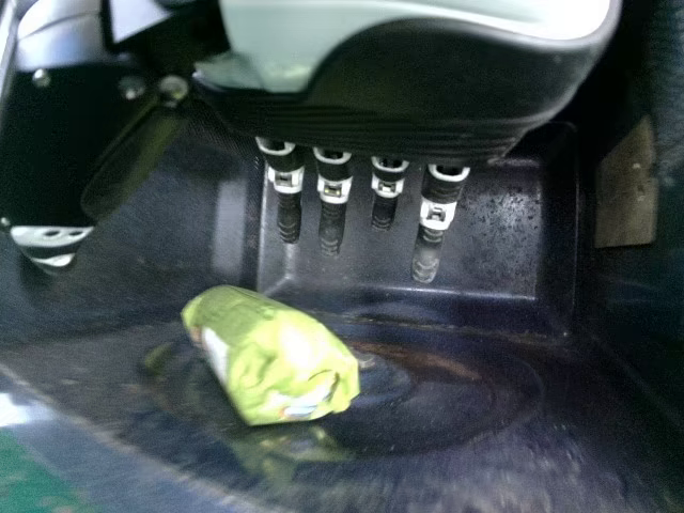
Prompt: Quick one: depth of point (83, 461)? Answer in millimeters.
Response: 107 mm.

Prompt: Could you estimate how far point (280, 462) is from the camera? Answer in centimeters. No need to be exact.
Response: 11 cm.

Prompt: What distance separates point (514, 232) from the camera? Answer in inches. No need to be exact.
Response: 13 in.

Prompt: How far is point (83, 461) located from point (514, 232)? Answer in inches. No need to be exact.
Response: 13 in.

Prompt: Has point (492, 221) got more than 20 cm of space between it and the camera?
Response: Yes.

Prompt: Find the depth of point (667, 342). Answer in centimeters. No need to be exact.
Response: 12 cm.

